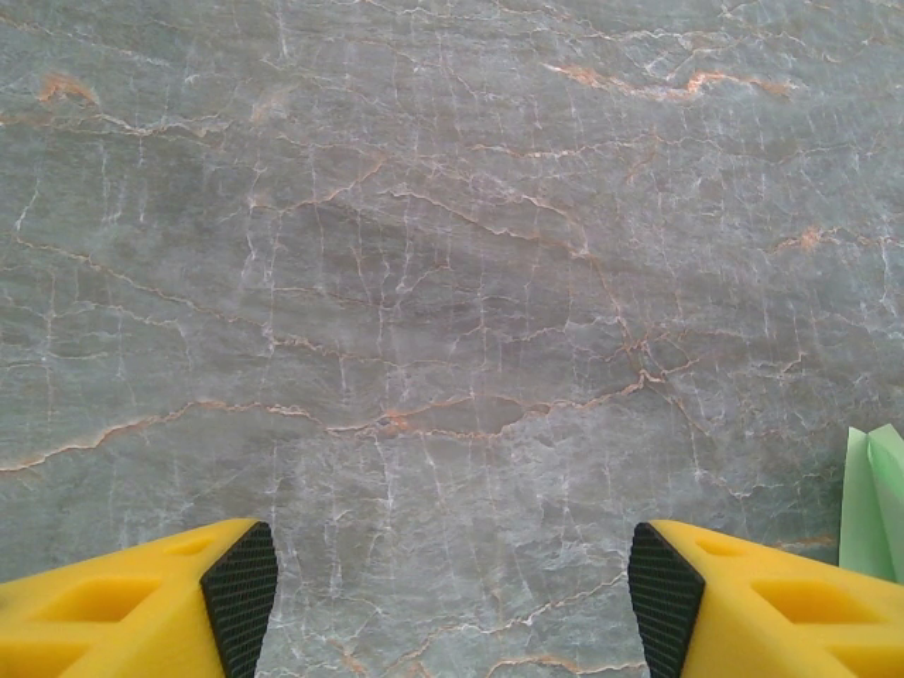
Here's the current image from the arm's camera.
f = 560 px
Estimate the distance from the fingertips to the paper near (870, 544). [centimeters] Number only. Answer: 30.3
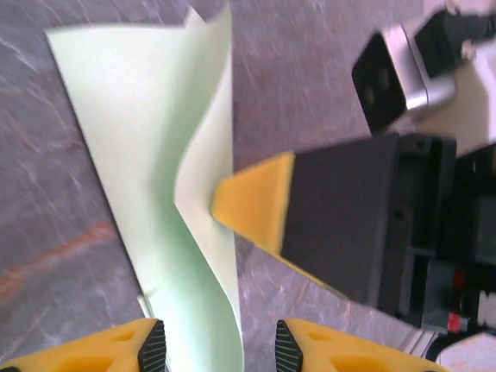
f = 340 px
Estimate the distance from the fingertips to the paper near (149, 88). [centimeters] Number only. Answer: 9.7
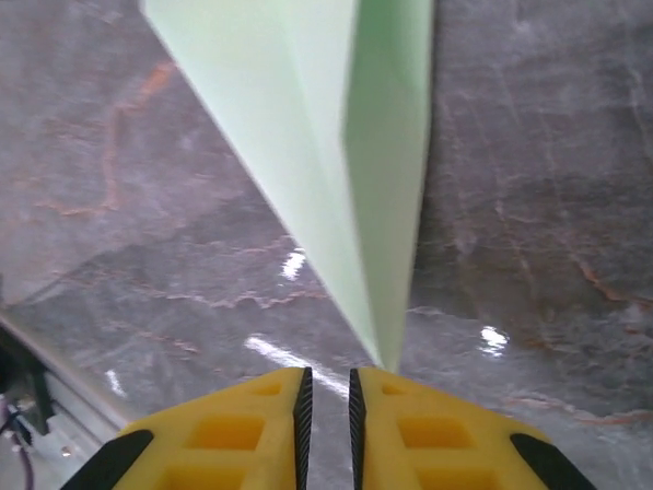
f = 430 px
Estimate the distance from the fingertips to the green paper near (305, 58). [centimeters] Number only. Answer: 7.9
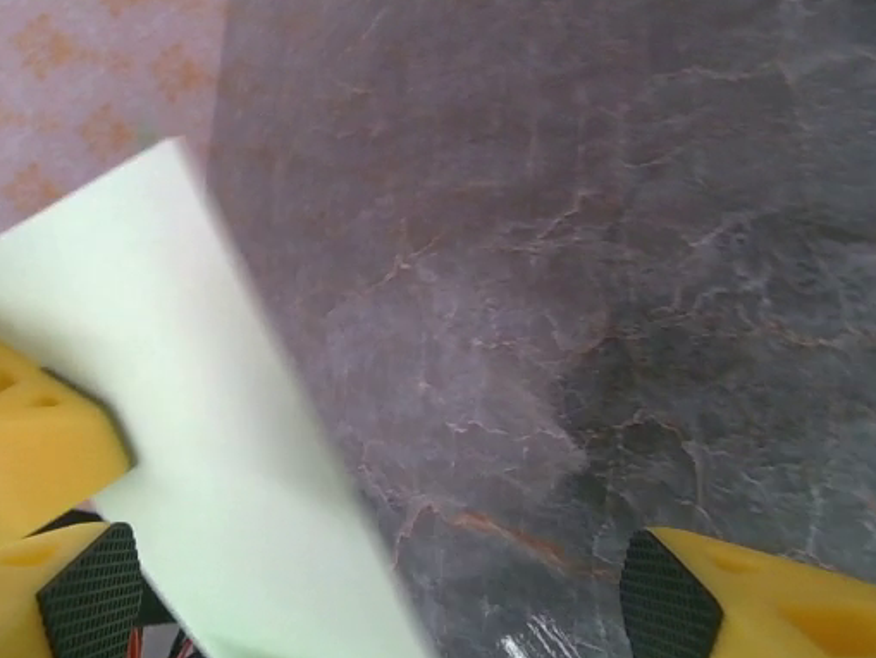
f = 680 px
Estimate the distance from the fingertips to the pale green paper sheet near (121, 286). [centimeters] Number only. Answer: 5.8
